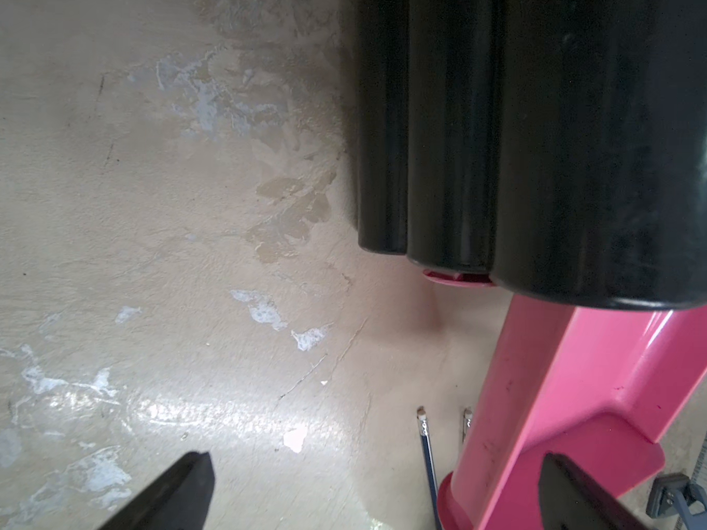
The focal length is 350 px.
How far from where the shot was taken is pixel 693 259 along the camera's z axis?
0.276 ft

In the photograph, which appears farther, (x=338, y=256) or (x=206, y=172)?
(x=338, y=256)

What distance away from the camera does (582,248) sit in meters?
0.091

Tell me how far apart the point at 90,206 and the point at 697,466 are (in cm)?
89.7

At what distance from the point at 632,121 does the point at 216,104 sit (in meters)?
0.194

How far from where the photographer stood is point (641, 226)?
0.277 feet

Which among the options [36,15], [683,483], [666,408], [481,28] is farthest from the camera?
[683,483]

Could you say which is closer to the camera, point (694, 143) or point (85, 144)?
point (694, 143)

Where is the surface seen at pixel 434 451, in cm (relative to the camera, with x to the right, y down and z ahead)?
(7.1, 15.4, 29.8)

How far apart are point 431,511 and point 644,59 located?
34.2 centimetres

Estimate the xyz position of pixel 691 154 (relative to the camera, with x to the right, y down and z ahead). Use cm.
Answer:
(8.4, -2.6, 8.1)

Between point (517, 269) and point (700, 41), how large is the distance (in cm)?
6.6

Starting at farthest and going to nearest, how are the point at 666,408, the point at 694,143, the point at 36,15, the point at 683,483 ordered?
the point at 683,483, the point at 666,408, the point at 36,15, the point at 694,143

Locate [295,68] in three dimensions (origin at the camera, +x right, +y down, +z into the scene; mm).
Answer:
(-34, -110, 216)

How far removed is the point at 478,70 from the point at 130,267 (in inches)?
7.52

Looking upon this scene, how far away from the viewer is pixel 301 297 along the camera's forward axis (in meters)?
0.234

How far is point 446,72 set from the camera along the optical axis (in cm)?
13.5

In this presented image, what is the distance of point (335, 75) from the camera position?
0.226 meters

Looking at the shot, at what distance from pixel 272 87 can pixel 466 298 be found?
20.4cm

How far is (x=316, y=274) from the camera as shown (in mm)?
236

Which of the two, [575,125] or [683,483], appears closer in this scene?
[575,125]

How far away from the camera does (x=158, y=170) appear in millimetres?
196

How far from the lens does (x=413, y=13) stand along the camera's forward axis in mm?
149
